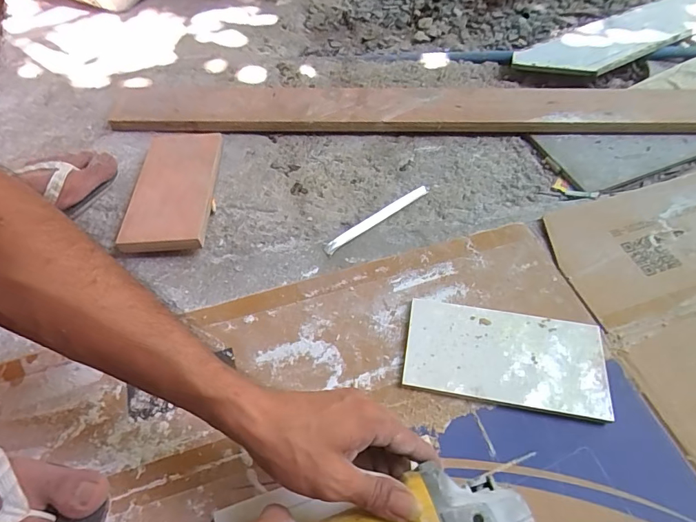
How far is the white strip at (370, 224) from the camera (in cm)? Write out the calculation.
Edge pixels: (325, 251), (426, 186)
Physical span: about 16.4 cm
Apparent span = sqrt((426 - 325)^2 + (251 - 186)^2) = 120 px
Focal length: about 430 px
Depth = focal length * physical span / apparent span = 430 * 16.4 / 120 = 58.8 cm
